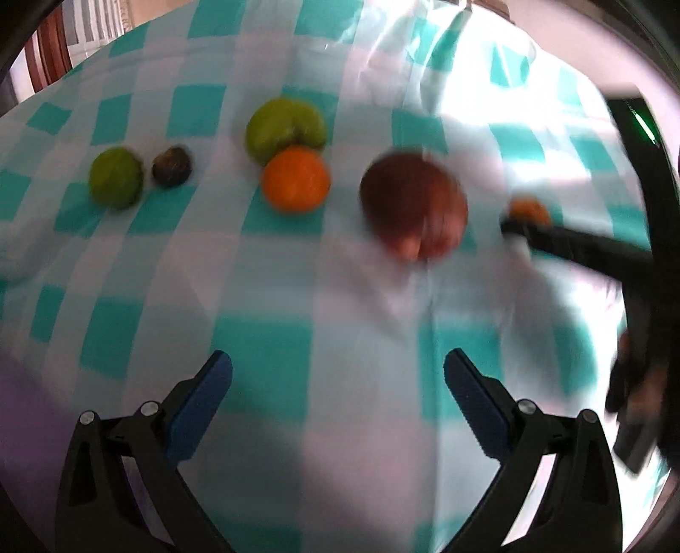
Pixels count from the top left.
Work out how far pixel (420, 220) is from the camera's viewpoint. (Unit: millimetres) 121 millimetres
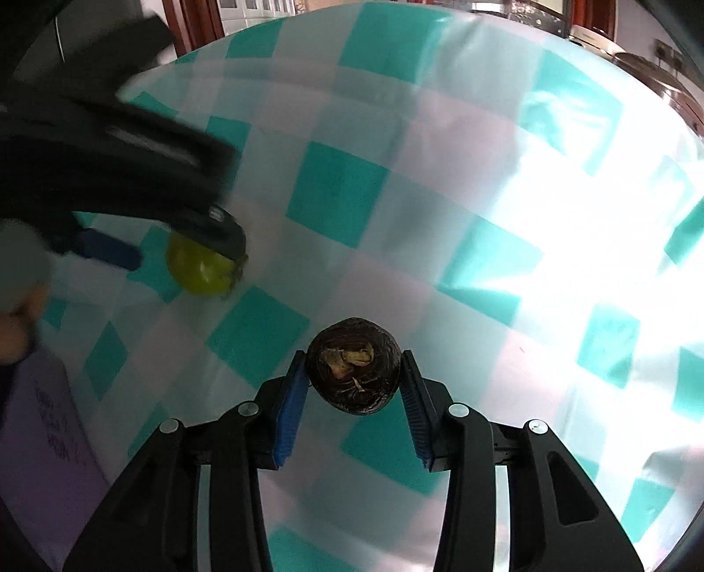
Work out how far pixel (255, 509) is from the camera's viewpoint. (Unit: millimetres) 44 millimetres
